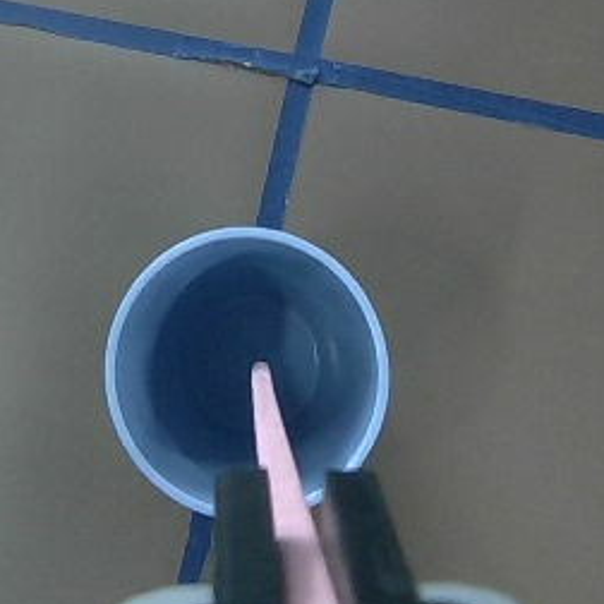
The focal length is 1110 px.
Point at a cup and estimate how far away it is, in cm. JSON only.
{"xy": [238, 296], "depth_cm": 39.6}
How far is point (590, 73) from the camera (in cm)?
41.9
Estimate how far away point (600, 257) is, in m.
0.407
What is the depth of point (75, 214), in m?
0.424
